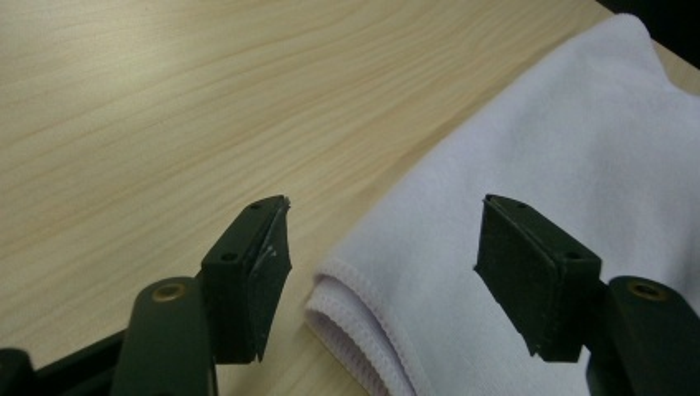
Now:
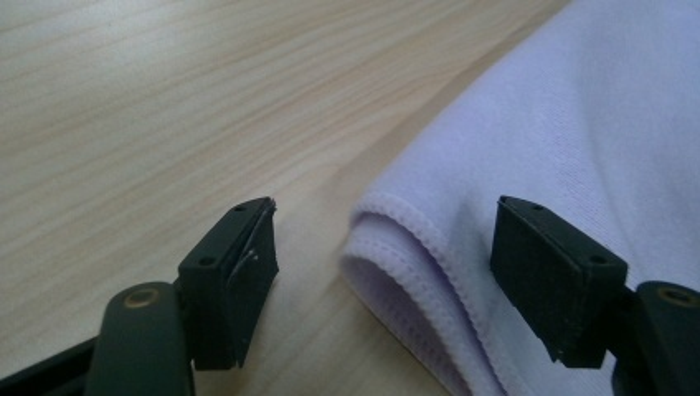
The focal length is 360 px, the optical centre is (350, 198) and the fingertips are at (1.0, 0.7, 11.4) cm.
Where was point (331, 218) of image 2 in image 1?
[299, 276]
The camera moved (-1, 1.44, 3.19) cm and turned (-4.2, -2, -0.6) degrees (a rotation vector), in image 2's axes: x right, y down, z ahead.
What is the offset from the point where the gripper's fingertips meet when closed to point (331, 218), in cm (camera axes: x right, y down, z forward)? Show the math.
In image 1: (299, 276)
Lens distortion: small
Corrected for the turn = (299, 276) rotated by (4.2, 2, 0.6) degrees = (312, 248)
Parallax in y = 248 - 218 = 30 px
Pixels from centre = 248 - 198 = 50 px
Depth = (focal length · move down - pixels from centre · move ahead) / parallax = (360 · 1.44 - 50 · 3.19) / 30 = (518.4 - 159.5) / 30 = 358.9 / 30 = 12.0 cm
Right of the camera = (x - centre x) · depth / focal length = (331 - 350) · 12.0 / 360 = -0.6 cm
Down from the camera = (y - centre y) · depth / focal length = (218 - 198) · 12.0 / 360 = 0.7 cm
Offset = (right, down, depth) - fingertips = (-0.6, 0.7, 12.0) - (1.0, 0.7, 11.4) = (-1.6, 0.0, 0.6) cm
If I closed now, would that point be between the fingertips? maybe
